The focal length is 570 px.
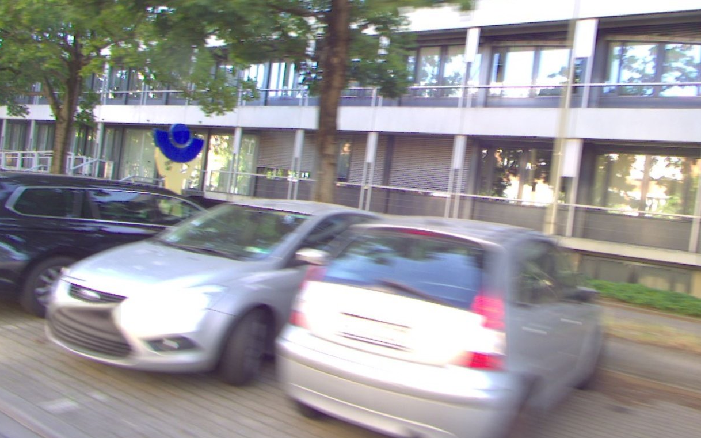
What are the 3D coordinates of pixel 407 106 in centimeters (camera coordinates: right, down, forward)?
(223, -421, 2199)

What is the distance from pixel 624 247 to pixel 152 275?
14060mm

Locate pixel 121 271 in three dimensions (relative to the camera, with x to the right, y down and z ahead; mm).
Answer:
(-1748, 400, 4707)

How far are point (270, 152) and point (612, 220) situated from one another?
15.5 metres

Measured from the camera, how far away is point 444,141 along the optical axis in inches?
815

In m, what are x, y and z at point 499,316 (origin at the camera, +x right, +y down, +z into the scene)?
(0.85, 0.53, 3.14)

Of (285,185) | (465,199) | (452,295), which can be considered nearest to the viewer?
(452,295)

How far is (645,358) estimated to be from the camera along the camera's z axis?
20.9 feet

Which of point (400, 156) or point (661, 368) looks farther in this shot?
point (400, 156)

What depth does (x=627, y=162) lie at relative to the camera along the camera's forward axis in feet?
55.3

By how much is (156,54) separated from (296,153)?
28.6 feet

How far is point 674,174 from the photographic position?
627 inches

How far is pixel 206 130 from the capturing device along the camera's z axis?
29325mm

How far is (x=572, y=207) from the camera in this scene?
1639 centimetres

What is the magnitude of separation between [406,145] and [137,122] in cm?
1582

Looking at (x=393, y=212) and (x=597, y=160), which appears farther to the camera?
(x=393, y=212)

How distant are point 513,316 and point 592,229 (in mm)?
15320

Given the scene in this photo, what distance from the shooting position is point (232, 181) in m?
26.3

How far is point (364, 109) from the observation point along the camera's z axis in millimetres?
23363

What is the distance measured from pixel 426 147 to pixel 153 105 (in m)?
17.8

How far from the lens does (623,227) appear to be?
1653 centimetres

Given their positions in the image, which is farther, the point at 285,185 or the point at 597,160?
the point at 285,185

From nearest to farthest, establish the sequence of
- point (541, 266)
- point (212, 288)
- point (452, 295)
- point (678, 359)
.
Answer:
1. point (452, 295)
2. point (541, 266)
3. point (212, 288)
4. point (678, 359)
